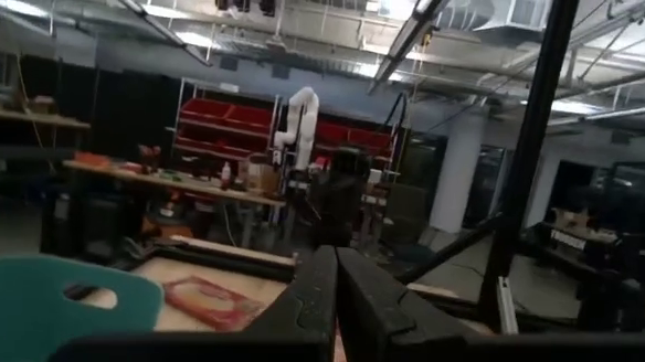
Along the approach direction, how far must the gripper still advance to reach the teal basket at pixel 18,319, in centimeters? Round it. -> Estimated 21 cm.
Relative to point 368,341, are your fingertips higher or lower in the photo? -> The fingertips are higher in the photo.
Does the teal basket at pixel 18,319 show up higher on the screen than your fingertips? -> No.
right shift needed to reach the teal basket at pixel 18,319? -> no
